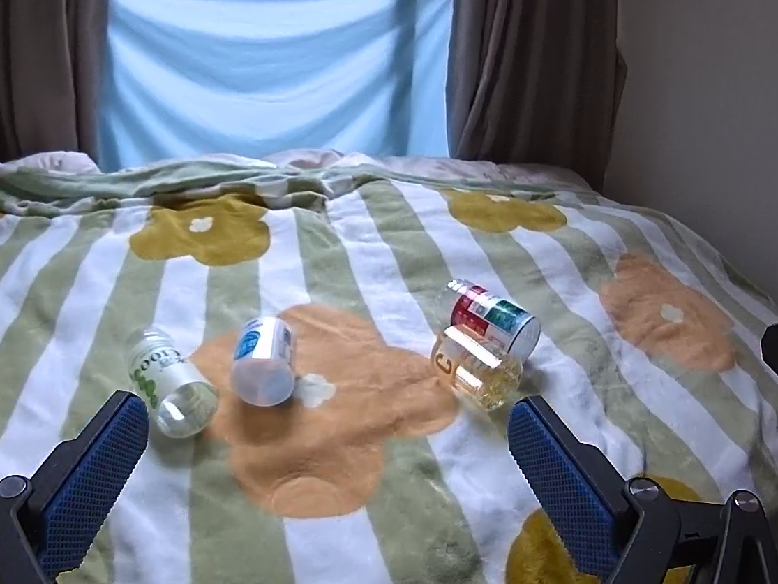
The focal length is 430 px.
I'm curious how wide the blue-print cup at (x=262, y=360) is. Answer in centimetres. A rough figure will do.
6
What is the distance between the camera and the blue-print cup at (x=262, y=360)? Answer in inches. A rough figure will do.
16
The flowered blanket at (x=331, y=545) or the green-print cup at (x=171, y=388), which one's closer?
flowered blanket
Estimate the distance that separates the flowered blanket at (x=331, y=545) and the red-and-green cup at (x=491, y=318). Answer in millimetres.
305
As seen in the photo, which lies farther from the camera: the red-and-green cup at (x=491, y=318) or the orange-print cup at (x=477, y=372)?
red-and-green cup
